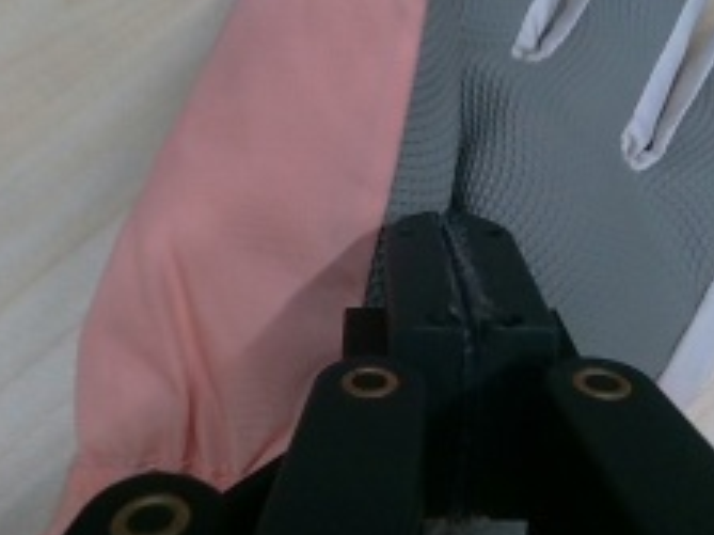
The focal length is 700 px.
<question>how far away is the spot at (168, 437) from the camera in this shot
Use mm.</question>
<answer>Approx. 114 millimeters</answer>
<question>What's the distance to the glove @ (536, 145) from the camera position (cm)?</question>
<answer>Approx. 11.5 centimeters</answer>
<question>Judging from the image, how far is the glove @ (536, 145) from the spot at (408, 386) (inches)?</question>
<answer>Approx. 2.4 inches</answer>
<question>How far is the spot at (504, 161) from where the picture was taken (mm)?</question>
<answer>Approx. 110 millimeters</answer>
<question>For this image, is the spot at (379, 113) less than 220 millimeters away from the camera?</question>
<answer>Yes</answer>
